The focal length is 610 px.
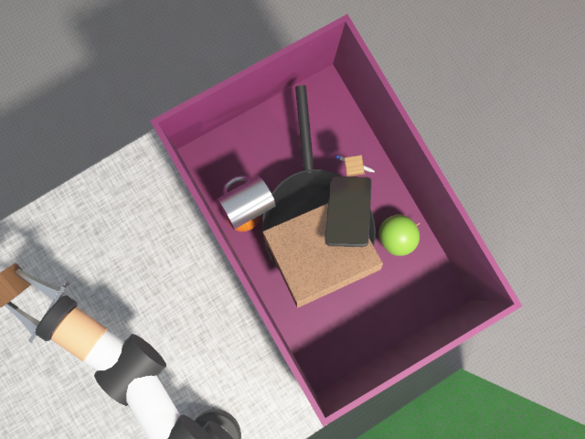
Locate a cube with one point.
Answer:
(354, 165)

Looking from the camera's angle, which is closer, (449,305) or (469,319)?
(469,319)

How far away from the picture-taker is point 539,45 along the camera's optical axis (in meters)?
2.129

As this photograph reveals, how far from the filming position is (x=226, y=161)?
4.177ft

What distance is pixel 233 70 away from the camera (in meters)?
2.077

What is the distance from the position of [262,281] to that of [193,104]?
39.4 centimetres

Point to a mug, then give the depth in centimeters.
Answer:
(245, 200), 109.8 centimeters

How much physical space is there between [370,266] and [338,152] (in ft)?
0.991

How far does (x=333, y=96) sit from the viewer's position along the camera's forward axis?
1296 millimetres

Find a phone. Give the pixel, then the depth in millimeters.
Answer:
[348,211], 1108 millimeters

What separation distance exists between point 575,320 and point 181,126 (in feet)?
5.085

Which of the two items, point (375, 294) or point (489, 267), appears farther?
point (375, 294)

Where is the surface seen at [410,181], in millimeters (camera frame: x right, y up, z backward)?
(240, 77, -1229)

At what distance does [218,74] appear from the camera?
6.803ft

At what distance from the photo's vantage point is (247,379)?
1233 millimetres

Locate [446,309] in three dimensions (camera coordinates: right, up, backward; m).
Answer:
(0.320, -0.187, -1.260)

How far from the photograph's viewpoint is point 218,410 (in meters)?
1.213

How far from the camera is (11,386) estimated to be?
1.214 m

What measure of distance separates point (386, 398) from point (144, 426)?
117.9 centimetres

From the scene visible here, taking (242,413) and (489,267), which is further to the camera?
(242,413)

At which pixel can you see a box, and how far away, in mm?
(316, 259), 1096 mm
